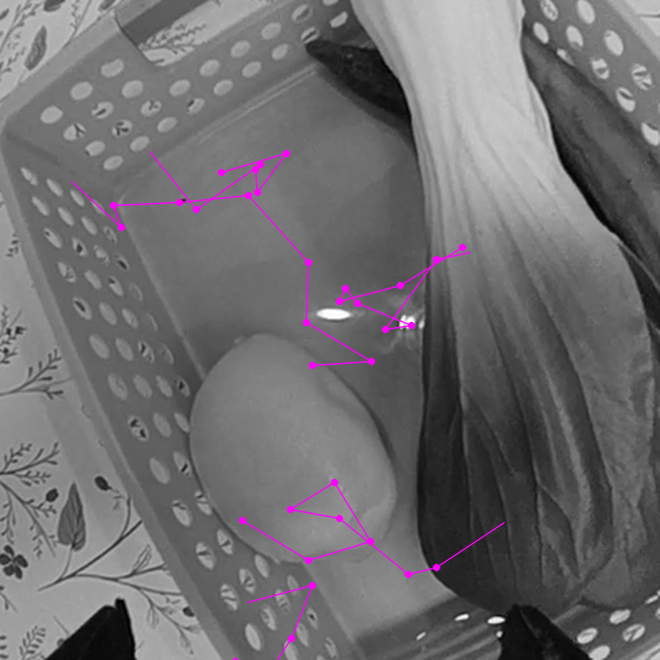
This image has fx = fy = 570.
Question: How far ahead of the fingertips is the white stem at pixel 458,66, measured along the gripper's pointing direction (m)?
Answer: 0.114 m along the approach axis.

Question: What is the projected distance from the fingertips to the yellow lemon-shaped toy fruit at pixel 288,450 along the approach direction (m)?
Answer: Close to 0.081 m.

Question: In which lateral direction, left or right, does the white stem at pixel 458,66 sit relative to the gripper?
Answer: For the white stem at pixel 458,66, it's right.

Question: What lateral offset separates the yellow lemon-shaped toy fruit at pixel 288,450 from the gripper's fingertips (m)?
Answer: From here, 0.009 m to the left.

